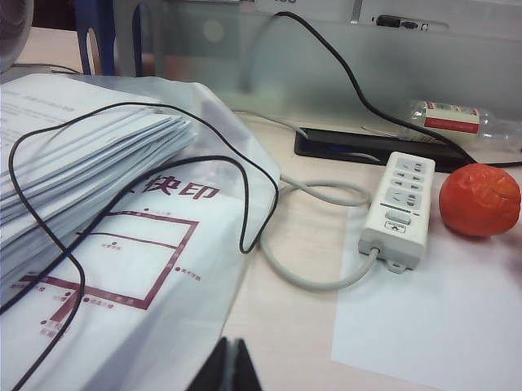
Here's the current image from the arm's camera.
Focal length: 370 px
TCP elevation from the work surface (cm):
14.3
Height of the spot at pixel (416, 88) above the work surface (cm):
7.4
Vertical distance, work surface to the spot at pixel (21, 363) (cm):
3.1
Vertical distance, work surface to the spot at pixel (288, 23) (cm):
15.2
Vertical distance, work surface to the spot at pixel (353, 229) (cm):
0.0
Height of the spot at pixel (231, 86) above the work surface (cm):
4.3
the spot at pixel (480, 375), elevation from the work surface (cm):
0.0
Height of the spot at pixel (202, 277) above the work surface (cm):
2.2
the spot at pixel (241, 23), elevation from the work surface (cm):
14.5
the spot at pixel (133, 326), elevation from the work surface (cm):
2.8
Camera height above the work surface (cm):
22.6
